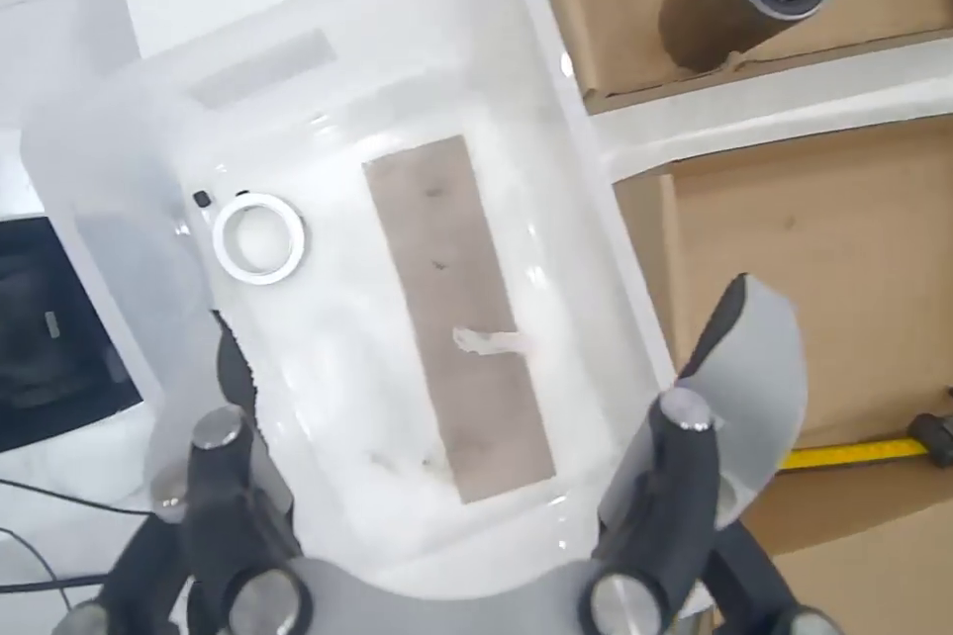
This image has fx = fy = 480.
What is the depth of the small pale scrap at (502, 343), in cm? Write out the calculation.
Physical size ≈ 4.6 cm
Edge pixels: (453, 340), (530, 346)
Size in the image = √((530 - 453)² + (346 - 340)²) = 77 px
Depth = focal length × physical size / size in the image = 480 × 4.6 / 77 = 28.7 cm
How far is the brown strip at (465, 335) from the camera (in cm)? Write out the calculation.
Physical size ≈ 21.3 cm
Edge pixels: (413, 150), (510, 490)
Size in the image = √((510 - 413)² + (490 - 150)²) = 354 px
Depth = focal length × physical size / size in the image = 480 × 21.3 / 354 = 28.9 cm
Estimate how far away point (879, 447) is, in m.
0.28
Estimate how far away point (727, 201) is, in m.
0.28
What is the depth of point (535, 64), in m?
0.19
